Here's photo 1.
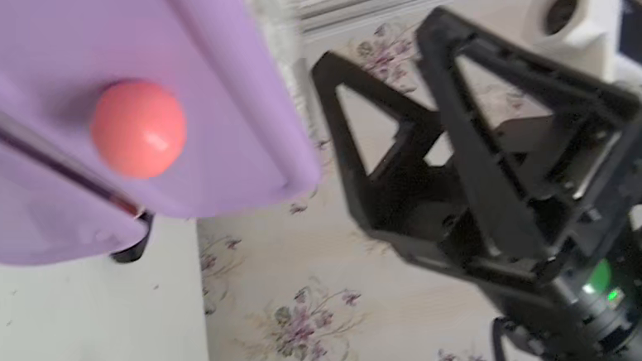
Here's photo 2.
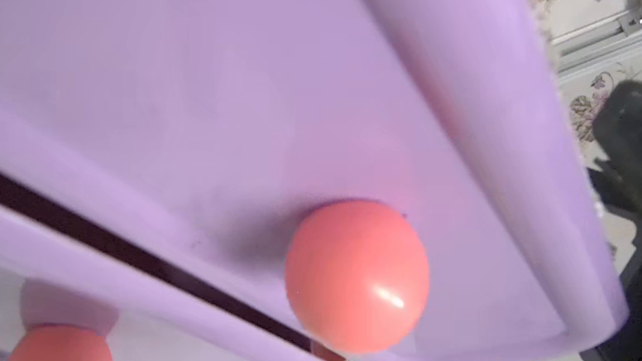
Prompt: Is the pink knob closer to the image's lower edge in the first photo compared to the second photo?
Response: no

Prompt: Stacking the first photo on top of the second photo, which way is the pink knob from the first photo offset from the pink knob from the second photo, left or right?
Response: left

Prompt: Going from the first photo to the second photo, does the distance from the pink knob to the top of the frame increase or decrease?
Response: increase

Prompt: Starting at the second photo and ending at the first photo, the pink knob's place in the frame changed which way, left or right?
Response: left

